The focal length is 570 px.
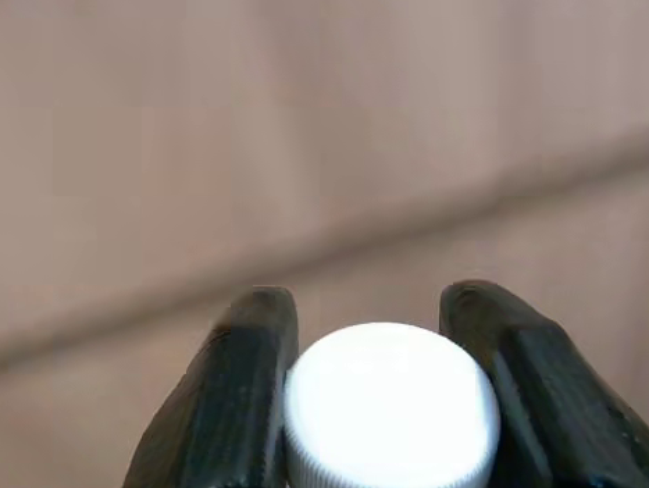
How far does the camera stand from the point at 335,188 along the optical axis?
9.81 inches

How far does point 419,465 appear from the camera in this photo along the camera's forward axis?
0.210 feet

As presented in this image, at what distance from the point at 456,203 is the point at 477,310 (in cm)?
18.9

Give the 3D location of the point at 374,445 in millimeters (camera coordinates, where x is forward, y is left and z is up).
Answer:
(66, -6, -24)

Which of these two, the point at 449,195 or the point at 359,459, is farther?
the point at 449,195

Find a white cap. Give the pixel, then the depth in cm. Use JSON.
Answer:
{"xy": [389, 430], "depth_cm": 6.8}

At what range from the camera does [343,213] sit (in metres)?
0.258

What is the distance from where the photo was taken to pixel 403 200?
259 mm

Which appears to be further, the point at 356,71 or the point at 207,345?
the point at 356,71

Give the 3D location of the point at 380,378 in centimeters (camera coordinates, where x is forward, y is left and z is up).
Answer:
(7.4, -0.7, -1.8)

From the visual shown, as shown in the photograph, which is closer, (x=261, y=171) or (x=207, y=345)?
(x=207, y=345)

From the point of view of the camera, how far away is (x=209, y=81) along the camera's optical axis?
211mm

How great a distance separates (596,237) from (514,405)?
25.6cm

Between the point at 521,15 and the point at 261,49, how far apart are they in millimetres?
99

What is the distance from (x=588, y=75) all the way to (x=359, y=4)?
103 millimetres

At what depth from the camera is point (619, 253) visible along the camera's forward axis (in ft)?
0.986

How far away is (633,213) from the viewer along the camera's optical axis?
28.4 cm

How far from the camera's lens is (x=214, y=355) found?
2.75 inches
